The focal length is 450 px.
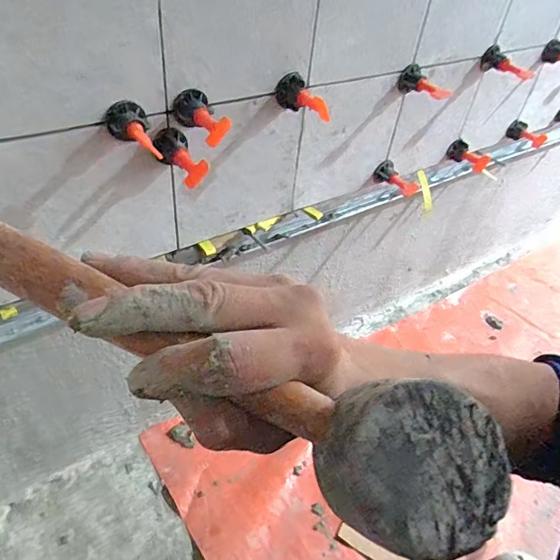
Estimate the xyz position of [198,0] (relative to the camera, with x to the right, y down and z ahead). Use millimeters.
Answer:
(-63, -216, 350)

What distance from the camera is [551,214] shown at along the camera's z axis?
116.0 centimetres

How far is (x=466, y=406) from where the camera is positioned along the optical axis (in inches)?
5.95

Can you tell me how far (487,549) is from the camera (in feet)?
2.11

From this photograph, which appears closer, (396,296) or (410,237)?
(410,237)

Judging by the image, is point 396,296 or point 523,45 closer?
point 523,45

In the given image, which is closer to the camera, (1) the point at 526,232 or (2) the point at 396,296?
(2) the point at 396,296

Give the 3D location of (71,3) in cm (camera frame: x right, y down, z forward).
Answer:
(-14.0, -18.5, 30.3)

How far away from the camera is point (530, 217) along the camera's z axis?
113.4 centimetres

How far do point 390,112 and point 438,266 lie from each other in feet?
1.70

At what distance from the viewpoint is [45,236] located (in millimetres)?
375

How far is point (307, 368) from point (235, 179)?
0.32 meters

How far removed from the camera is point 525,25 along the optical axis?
0.59 metres

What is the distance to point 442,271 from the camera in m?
1.02

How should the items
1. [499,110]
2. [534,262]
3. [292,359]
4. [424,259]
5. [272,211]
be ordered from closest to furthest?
[292,359] → [272,211] → [499,110] → [424,259] → [534,262]

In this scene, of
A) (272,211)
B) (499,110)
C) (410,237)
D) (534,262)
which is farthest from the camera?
(534,262)

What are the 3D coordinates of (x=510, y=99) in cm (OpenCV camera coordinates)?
(35.5, -27.8, 69.6)

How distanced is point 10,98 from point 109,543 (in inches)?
22.25

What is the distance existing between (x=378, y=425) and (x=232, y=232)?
0.39 meters

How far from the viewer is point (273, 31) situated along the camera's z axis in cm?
39.9

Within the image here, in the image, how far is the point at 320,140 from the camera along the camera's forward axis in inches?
19.71

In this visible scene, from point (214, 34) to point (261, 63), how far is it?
53 millimetres

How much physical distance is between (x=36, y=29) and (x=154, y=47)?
8.1 cm
